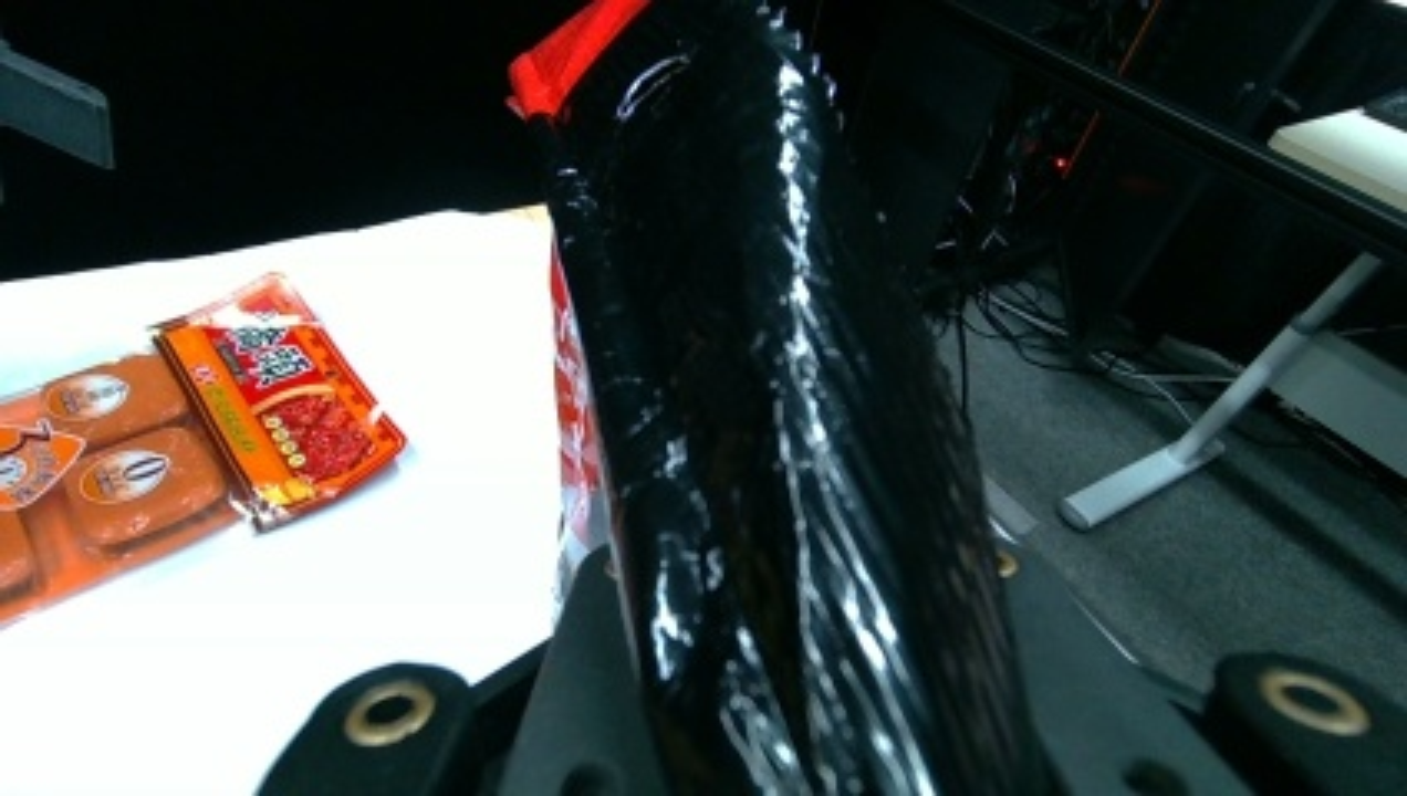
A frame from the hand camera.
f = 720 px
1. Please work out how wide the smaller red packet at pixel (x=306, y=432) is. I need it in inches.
3.3 inches
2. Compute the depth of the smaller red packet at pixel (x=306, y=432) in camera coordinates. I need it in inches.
16.4 inches
